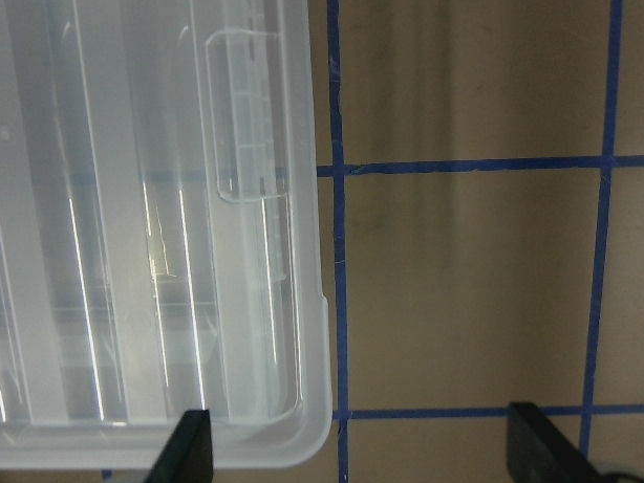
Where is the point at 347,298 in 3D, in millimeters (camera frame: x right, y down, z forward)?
(24, 53, 457)

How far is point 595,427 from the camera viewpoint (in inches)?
18.71

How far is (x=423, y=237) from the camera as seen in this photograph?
1.459 ft

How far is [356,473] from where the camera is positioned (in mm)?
491

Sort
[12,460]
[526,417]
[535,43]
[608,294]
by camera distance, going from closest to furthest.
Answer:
[526,417], [12,460], [535,43], [608,294]

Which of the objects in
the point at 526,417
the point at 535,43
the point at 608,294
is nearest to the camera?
the point at 526,417

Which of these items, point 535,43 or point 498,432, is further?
point 498,432

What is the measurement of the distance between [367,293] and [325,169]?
122mm

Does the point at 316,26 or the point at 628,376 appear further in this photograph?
the point at 628,376

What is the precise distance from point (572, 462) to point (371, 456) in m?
0.410

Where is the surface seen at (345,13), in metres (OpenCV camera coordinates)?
(0.020, -0.192, 0.410)

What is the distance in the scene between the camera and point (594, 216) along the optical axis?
0.437m

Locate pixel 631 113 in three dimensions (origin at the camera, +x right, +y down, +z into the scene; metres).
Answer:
(0.267, -0.110, 0.420)

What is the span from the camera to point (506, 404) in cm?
47.3

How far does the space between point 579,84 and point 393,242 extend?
0.207 metres

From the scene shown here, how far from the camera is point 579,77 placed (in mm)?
415

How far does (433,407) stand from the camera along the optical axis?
1.559 ft

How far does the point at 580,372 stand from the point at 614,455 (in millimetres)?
98

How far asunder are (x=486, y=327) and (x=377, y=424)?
0.143m

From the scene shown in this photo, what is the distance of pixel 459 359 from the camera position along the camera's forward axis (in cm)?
46.6

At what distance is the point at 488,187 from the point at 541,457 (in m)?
0.341

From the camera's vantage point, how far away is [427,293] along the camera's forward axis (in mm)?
454
